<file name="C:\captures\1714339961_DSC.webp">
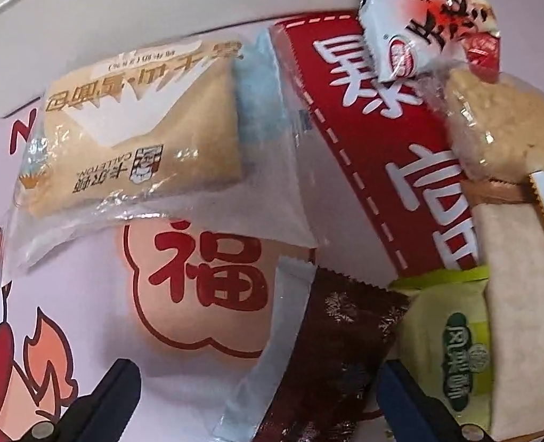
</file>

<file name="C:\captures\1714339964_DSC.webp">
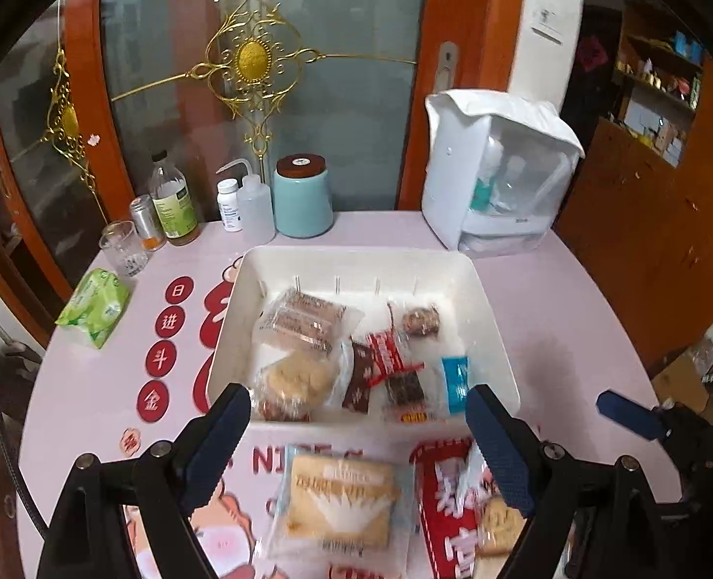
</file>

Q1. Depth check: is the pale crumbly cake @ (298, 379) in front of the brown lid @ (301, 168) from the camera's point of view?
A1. Yes.

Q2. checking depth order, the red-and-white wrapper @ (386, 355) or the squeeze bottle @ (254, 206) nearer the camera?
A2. red-and-white wrapper

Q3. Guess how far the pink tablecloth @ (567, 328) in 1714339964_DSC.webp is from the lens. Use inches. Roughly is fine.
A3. 17

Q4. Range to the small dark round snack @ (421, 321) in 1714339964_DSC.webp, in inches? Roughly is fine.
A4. 16

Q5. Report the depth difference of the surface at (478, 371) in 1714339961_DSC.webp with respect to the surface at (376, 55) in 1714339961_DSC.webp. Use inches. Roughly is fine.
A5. -2

